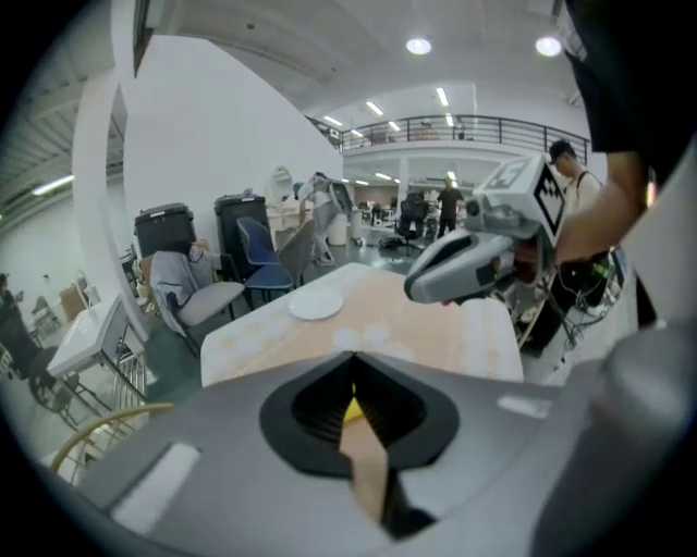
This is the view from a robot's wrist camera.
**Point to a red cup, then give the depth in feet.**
Not found

**please estimate depth for the spot at pixel column 301, row 143
Report lengths in feet.**
10.3

**What's the spatial distance between the plate at column 317, row 307 and the spot at pixel column 217, row 153? Report lengths in feet.**
9.9

**Give me the depth of the spot at pixel column 474, row 174. Report lengths in feet.**
13.8

